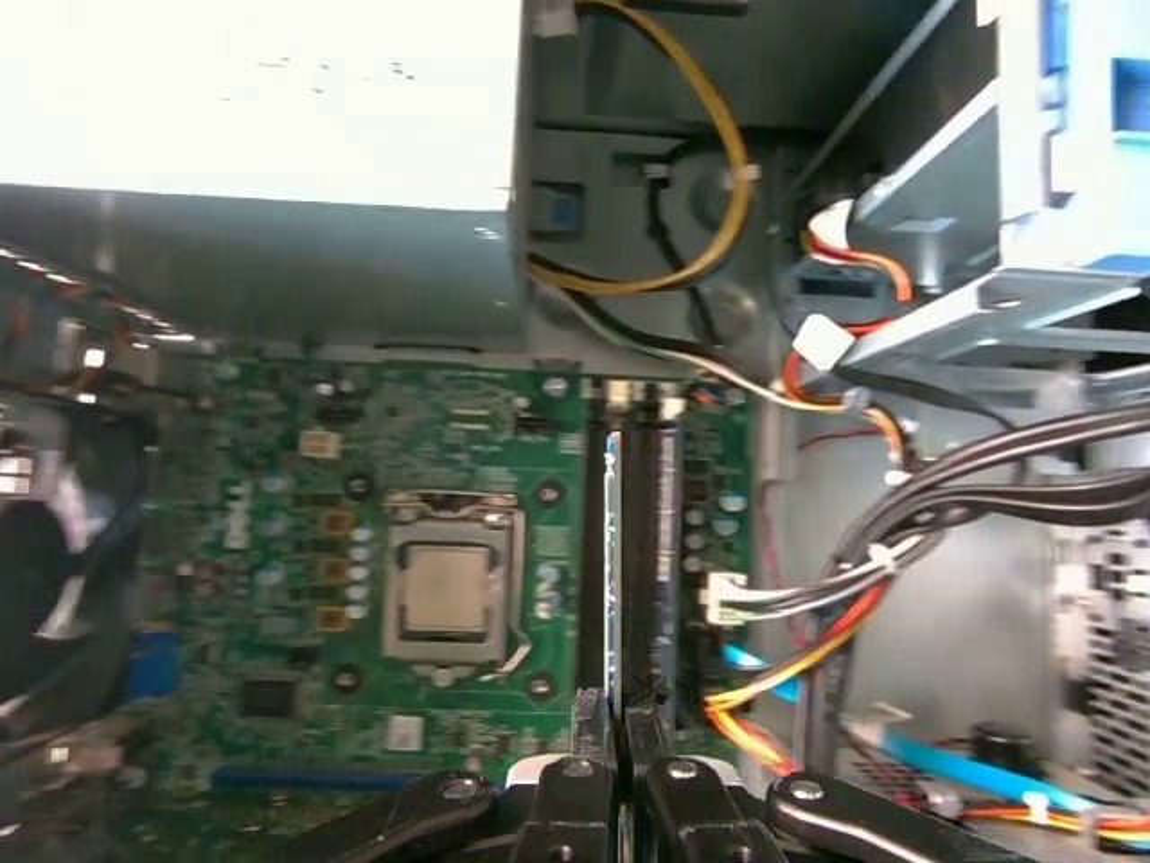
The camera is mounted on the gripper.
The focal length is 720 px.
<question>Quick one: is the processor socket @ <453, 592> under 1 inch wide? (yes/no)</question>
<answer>no</answer>
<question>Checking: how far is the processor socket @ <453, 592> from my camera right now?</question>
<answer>27.5 centimetres</answer>
